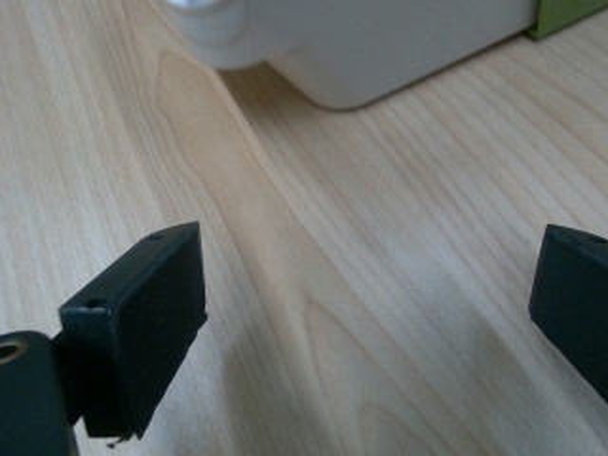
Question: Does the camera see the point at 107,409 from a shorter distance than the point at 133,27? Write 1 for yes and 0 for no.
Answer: 1

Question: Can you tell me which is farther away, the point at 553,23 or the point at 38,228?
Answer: The point at 553,23, I'd say.

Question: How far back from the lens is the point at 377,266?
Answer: I'd say 0.122 meters.

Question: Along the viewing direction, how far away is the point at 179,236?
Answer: Roughly 0.083 meters.

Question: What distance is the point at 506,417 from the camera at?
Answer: The camera is 0.099 meters from the point at 506,417.

